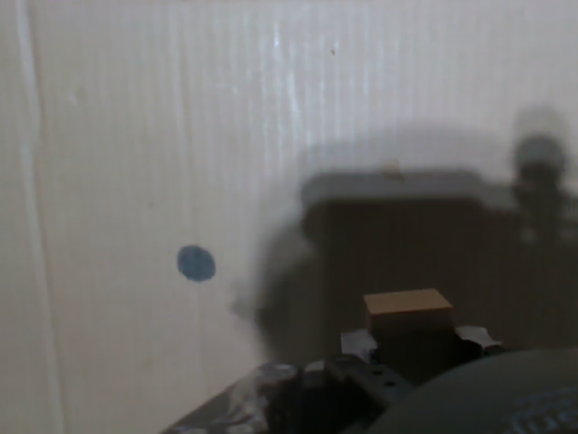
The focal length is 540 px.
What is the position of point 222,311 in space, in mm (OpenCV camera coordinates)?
(-39, 55, 319)

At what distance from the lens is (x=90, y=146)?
30.5 cm

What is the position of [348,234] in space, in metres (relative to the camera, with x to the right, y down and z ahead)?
(0.034, 0.010, 0.306)

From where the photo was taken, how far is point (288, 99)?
29.4 cm

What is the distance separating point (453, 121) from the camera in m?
0.29

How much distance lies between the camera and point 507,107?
0.943 ft

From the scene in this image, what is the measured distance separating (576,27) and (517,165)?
0.08 m

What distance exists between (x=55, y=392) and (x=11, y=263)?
0.08 metres

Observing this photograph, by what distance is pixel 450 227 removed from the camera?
0.987 ft

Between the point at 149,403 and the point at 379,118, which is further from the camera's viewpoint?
the point at 149,403

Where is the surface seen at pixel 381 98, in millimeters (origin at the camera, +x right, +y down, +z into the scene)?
(49, -64, 291)

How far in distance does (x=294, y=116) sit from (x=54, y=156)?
13.3 cm

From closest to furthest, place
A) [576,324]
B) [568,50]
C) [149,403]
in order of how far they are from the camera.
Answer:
[568,50], [576,324], [149,403]

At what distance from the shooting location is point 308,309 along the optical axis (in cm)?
31.5

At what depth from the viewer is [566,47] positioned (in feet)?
0.92

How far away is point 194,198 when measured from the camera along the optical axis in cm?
30.7

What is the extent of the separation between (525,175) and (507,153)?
0.052 ft

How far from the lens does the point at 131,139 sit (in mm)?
303

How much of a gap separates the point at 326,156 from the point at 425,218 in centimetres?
6.5

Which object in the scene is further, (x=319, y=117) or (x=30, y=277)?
(x=30, y=277)

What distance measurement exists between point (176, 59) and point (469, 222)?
182 mm

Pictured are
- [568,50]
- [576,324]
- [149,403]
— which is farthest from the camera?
[149,403]
